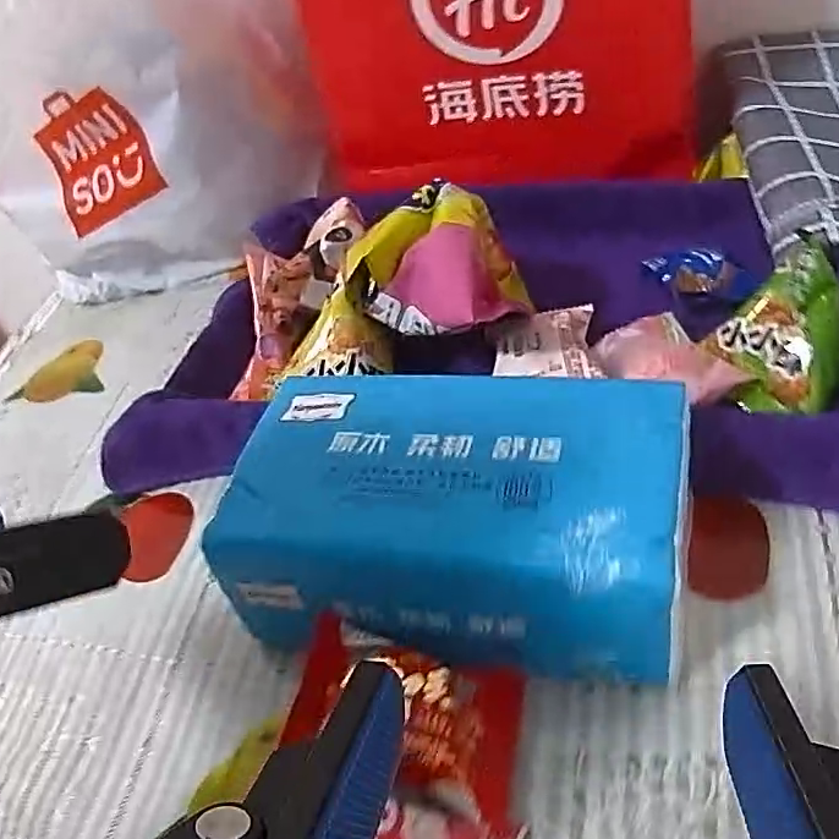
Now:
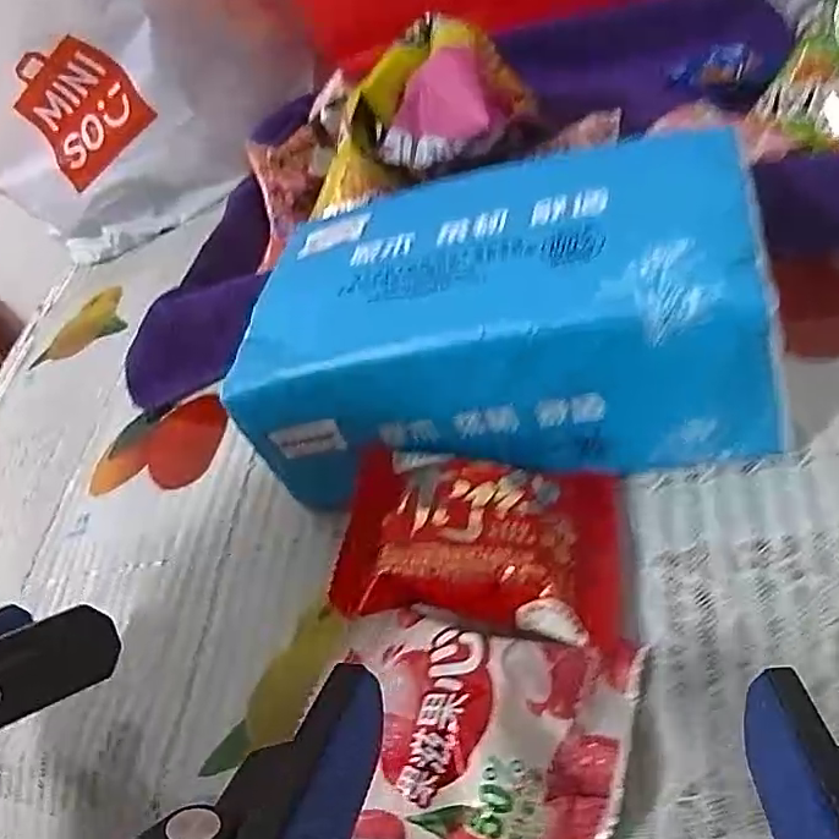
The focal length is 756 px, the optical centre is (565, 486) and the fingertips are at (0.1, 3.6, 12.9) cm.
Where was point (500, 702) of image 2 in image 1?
out of view
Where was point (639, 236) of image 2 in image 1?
[580, 495]
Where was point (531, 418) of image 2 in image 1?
[462, 625]
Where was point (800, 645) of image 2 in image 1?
out of view
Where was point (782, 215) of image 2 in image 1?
[713, 462]
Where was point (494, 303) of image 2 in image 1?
[449, 530]
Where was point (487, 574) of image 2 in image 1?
[409, 753]
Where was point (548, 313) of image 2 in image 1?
[493, 552]
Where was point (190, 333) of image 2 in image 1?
[167, 435]
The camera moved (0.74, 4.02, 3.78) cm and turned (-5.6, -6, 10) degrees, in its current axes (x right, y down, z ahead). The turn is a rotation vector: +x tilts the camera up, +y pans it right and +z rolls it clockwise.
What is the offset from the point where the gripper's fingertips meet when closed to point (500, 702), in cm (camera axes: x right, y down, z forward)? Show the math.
In image 1: out of view, so can't triangulate
Depth by eye ~ 15.6 cm
Right of the camera ~ -1.4 cm
Down from the camera ~ 4.6 cm
Offset = (right, down, depth) - fingertips = (-1.4, 4.6, 15.6) - (0.1, 3.6, 12.9) = (-1.5, 1.0, 2.7) cm
Between the fingers? no
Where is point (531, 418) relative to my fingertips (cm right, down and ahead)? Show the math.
In image 1: (462, 625)
Lens distortion: small
With the camera's turn undone = (462, 625) rotated by (5.6, 6, -10) degrees = (561, 558)
Parallax in y = 558 - 418 = 140 px
Pixels from centre = 558 - 486 = 72 px
Depth = (focal length * move down - pixels from centre * move ahead) / parallax = (756 * 4.02 - 72 * 3.78) / 140 = (3039.12 - 272.16) / 140 = 2766.96 / 140 = 19.8 cm
Right of the camera = (x - centre x) * depth / focal length = (531 - 565) * 19.8 / 756 = -0.9 cm
Down from the camera = (y - centre y) * depth / focal length = (418 - 486) * 19.8 / 756 = -1.8 cm
Offset = (right, down, depth) - fingertips = (-0.9, -1.8, 19.8) - (0.1, 3.6, 12.9) = (-1.0, -5.4, 6.9) cm
Between the fingers? no
